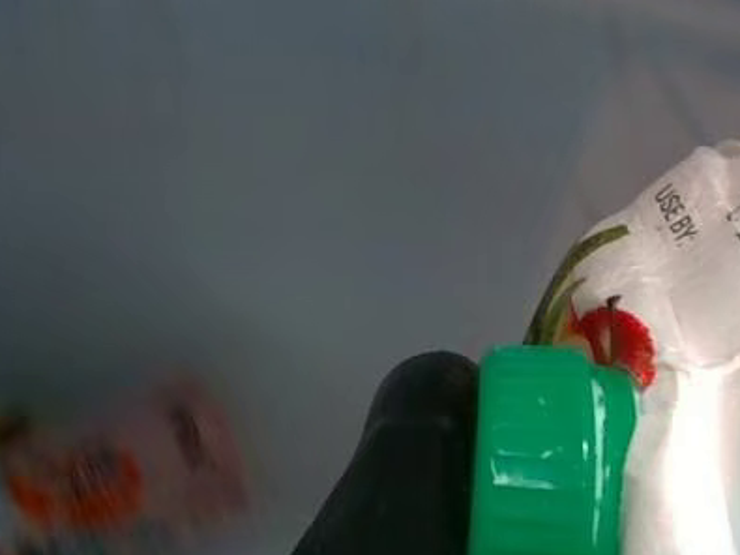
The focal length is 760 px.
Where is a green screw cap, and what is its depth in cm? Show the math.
Location: (549, 497)
Endpoints: (470, 507), (621, 518)
Apparent size = √((621 − 470)² + (518 − 507)²) = 151 px
Physical size ≈ 1.3 cm
Depth = focal length × physical size ÷ apparent size = 760 × 1.3 ÷ 151 = 6.5 cm
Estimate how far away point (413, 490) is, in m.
0.062
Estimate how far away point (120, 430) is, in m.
0.208
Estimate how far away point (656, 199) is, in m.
0.084
